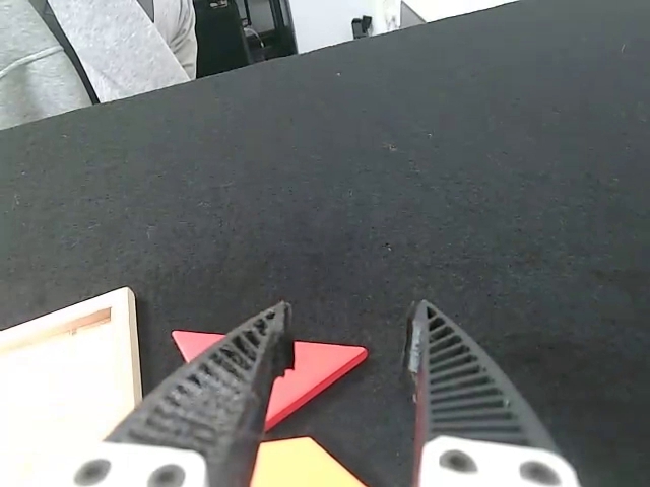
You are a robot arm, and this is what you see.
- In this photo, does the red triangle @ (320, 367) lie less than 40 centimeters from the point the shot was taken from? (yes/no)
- yes
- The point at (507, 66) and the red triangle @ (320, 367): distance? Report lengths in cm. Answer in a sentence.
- It's about 22.0 centimeters.
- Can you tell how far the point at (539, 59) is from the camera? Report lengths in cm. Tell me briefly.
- Maybe 28.5 centimeters.
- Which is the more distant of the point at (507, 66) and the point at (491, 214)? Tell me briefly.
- The point at (507, 66).
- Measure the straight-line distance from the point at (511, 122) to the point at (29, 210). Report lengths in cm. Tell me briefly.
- Somewhere around 30.2 centimeters.
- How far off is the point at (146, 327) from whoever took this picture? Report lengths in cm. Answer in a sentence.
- The camera is 23.1 centimeters from the point at (146, 327).
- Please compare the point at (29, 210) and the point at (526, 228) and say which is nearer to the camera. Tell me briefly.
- Looks like the point at (526, 228).
